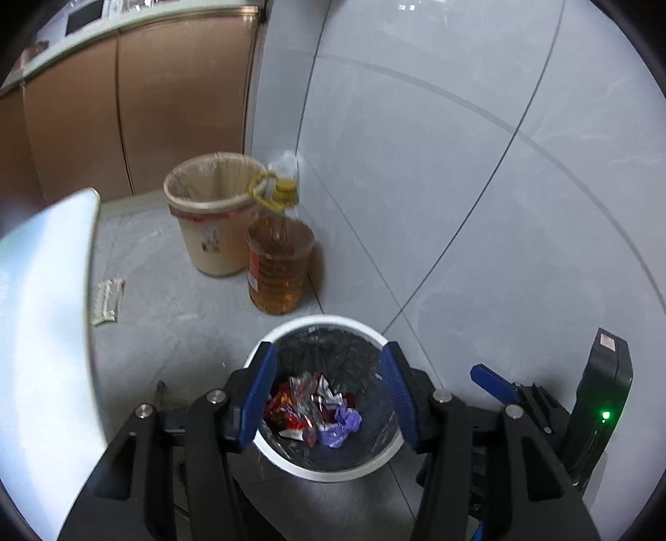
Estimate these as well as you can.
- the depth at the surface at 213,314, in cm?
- Roughly 63.1 centimetres
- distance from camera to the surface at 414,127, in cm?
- Roughly 28.5 centimetres
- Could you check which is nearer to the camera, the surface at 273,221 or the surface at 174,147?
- The surface at 273,221
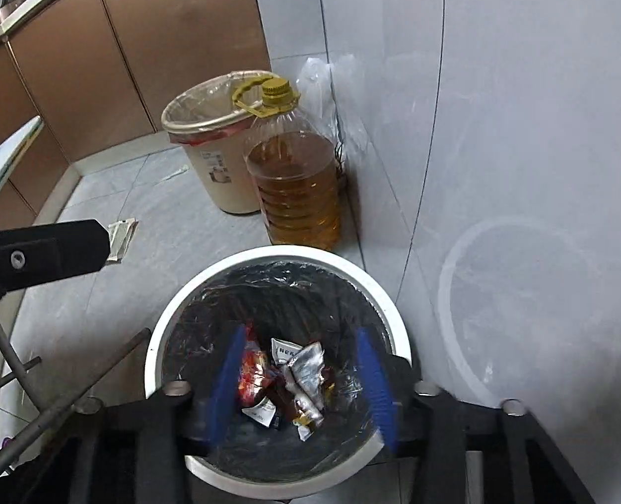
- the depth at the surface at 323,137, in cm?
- Roughly 51.3 centimetres
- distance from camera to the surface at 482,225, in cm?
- Roughly 13.4 centimetres
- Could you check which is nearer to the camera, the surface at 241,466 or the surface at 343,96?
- The surface at 241,466
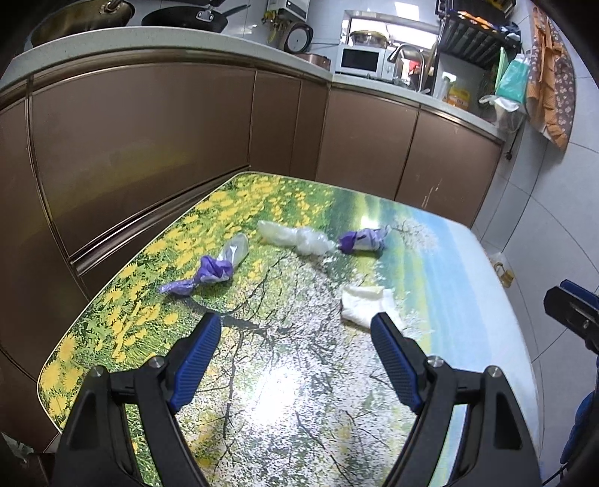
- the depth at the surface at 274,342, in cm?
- Roughly 20.1 centimetres
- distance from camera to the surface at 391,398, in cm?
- Roughly 16.1 centimetres
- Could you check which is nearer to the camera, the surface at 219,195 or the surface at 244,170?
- The surface at 219,195
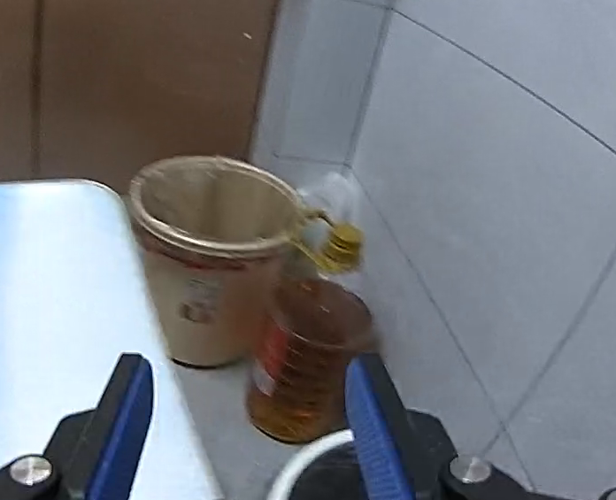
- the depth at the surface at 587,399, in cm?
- Roughly 43.0 centimetres
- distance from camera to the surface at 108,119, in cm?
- Roughly 102.0 centimetres
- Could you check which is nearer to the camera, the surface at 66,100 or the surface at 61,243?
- The surface at 61,243
